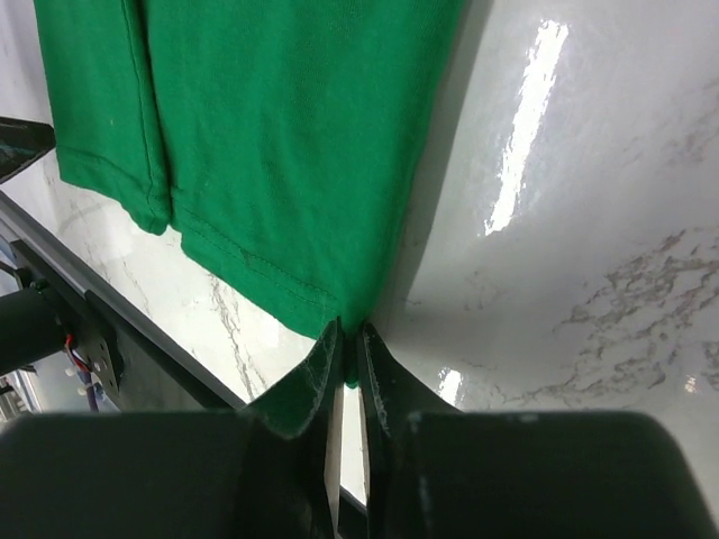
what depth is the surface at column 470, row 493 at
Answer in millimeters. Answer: roughly 30 mm
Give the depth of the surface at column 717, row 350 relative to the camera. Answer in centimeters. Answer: roughly 8.6 cm
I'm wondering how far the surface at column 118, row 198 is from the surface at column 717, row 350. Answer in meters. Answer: roughly 0.243 m
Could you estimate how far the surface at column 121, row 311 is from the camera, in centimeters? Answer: roughly 32.0 cm
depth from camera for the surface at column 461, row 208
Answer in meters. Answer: roughly 0.112 m
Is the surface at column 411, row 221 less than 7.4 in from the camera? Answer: yes
